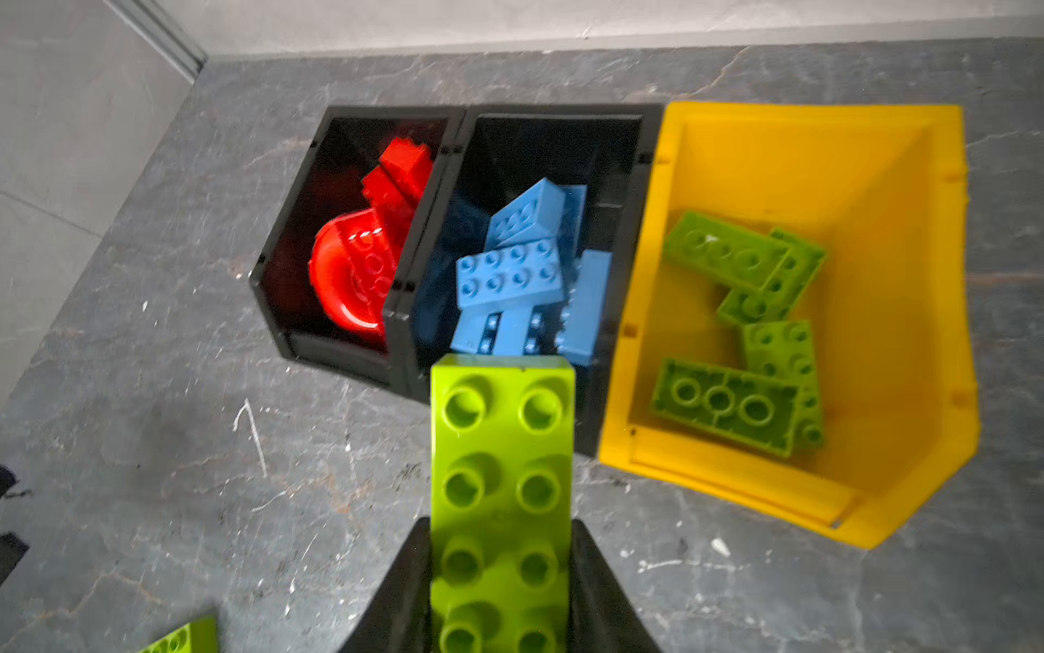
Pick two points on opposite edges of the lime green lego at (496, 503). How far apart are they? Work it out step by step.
Physical size ≈ 3.0 cm
Edge pixels: (431, 503), (570, 505)
Apparent size = √((570 - 431)² + (505 - 503)²) = 139 px
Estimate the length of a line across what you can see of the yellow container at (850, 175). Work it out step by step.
Physical size ≈ 18.1 cm
Edge pixels: (778, 516), (838, 107)
Apparent size = √((838 - 778)² + (516 - 107)²) = 413 px
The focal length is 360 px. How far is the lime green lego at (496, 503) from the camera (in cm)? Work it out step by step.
Depth = focal length × physical size / apparent size = 360 × 3.0 / 139 = 7.8 cm
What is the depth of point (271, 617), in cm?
25.6
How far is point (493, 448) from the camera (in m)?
0.079
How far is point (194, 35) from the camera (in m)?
0.535
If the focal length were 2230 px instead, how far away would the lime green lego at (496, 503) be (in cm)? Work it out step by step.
Depth = focal length × physical size / apparent size = 2230 × 3.0 / 139 = 48.1 cm
